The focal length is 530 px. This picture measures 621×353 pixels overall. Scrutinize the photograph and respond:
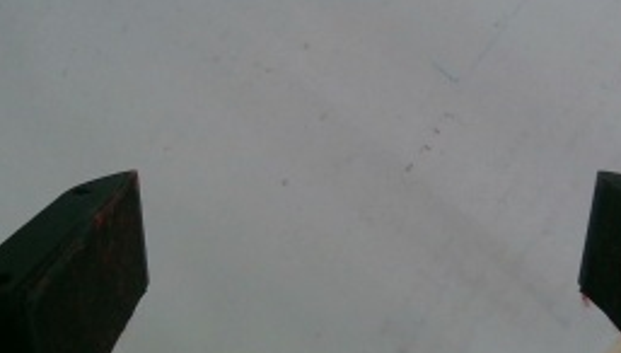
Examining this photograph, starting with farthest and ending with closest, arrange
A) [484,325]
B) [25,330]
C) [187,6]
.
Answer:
[187,6] → [484,325] → [25,330]

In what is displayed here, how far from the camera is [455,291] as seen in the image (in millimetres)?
234

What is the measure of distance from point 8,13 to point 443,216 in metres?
0.24

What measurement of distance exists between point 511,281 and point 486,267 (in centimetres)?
1.2

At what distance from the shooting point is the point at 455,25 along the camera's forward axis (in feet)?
0.80

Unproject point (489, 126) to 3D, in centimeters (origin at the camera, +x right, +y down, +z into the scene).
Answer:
(8.2, -2.3, 23.8)

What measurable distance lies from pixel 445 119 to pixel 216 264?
4.92 inches

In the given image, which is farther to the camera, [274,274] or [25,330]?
[274,274]

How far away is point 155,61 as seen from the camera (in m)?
0.25

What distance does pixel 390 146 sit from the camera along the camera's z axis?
24.2 cm

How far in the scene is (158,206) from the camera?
249 mm

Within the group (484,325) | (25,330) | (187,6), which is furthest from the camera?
(187,6)

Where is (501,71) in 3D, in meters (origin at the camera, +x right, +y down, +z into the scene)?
(0.088, -0.048, 0.240)

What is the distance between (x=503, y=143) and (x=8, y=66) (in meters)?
0.24

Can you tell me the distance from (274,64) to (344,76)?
0.03 metres

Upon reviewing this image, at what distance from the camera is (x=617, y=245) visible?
3.42 inches

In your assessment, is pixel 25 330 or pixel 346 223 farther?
pixel 346 223

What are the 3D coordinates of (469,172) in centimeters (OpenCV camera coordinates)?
(7.2, -0.2, 23.8)

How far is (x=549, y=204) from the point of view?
23.3 cm

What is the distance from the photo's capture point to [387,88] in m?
0.24

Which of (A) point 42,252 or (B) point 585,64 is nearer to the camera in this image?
(A) point 42,252

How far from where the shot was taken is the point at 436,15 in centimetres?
24.5

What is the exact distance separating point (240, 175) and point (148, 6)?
0.10 meters
